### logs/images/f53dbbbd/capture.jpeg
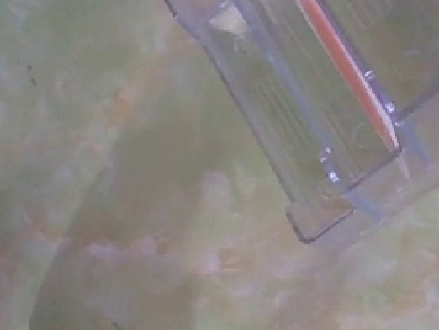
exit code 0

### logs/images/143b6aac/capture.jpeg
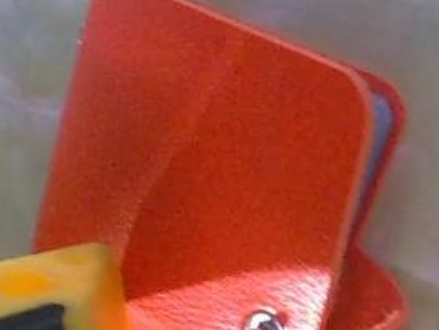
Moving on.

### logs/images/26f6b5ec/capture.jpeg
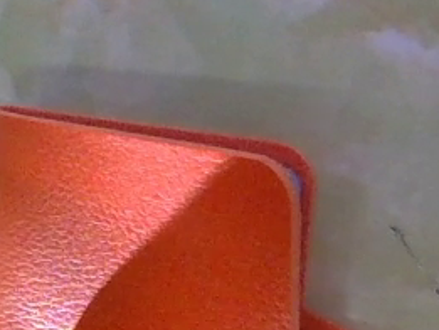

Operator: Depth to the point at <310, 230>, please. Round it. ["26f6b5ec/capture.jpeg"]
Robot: around 5 inches
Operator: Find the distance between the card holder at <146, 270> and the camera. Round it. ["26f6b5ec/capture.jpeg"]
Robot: around 5 inches
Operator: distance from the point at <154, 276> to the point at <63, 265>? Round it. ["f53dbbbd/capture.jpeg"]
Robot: around 2 inches
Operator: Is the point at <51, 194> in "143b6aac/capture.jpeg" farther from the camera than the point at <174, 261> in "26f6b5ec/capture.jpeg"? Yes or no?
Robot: yes
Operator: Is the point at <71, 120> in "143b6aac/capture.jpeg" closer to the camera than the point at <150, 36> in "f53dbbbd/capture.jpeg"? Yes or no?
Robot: yes
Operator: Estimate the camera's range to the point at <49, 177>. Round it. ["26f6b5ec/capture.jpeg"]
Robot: around 5 inches
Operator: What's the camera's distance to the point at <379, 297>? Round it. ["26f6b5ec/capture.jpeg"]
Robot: around 4 inches
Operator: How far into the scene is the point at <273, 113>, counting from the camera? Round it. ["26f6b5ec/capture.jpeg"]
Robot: around 5 inches
